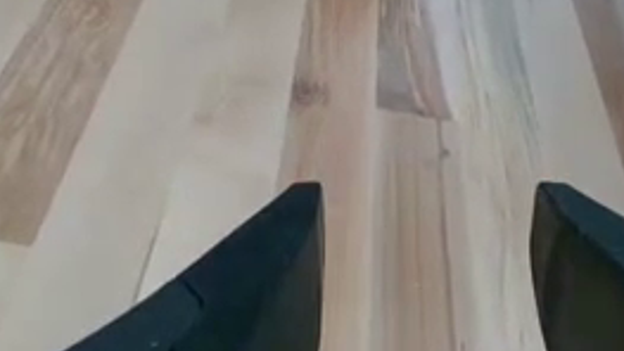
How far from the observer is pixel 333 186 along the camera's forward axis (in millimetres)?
350

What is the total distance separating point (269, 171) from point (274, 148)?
0.61 inches

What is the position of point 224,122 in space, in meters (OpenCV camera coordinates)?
(-0.040, -0.026, 0.366)

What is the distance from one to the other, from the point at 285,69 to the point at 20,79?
0.417ft

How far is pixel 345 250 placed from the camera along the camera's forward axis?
326 millimetres

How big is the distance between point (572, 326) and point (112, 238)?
0.248 meters

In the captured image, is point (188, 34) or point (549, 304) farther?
point (188, 34)

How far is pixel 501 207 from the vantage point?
1.173 feet

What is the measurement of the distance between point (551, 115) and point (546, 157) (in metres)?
0.036

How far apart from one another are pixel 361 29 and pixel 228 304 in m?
0.379

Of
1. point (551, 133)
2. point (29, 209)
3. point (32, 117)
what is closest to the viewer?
point (29, 209)

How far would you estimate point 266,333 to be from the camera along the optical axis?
0.067 meters

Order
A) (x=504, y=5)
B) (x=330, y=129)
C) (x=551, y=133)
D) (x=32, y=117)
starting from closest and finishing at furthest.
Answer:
(x=32, y=117), (x=330, y=129), (x=551, y=133), (x=504, y=5)

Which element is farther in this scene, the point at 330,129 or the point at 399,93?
the point at 399,93

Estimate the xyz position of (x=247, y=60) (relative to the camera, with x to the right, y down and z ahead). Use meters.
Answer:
(-0.032, -0.060, 0.399)

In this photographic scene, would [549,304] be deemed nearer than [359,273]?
Yes

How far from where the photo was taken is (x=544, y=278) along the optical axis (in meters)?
0.099

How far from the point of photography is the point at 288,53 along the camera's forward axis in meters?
0.408

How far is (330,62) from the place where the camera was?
1.339 feet

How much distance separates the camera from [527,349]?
30.8 cm

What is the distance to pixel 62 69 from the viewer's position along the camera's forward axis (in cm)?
37.2

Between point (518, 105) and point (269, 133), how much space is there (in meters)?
0.140

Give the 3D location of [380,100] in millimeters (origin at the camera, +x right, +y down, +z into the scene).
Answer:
(36, -39, 395)
